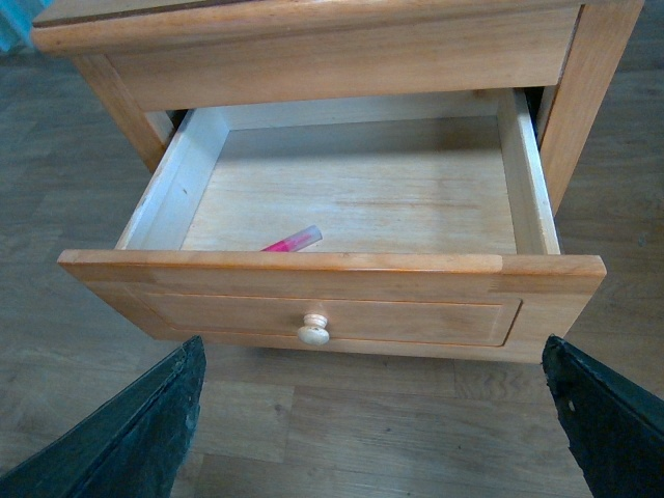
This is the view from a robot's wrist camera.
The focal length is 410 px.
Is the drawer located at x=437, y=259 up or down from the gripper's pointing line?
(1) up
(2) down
2
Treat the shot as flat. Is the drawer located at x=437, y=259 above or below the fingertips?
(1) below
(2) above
2
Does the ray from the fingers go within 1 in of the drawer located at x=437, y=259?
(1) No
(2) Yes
1
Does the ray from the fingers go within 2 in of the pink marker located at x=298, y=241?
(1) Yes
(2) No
2
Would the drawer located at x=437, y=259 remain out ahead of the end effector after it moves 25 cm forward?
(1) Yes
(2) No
2
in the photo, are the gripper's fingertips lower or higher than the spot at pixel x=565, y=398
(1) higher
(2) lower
1
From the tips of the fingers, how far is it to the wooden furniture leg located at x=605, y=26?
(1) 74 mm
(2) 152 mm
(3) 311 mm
3
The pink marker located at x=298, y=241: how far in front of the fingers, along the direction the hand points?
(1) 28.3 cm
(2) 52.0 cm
1
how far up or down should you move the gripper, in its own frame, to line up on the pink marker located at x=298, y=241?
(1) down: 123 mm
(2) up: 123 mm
1
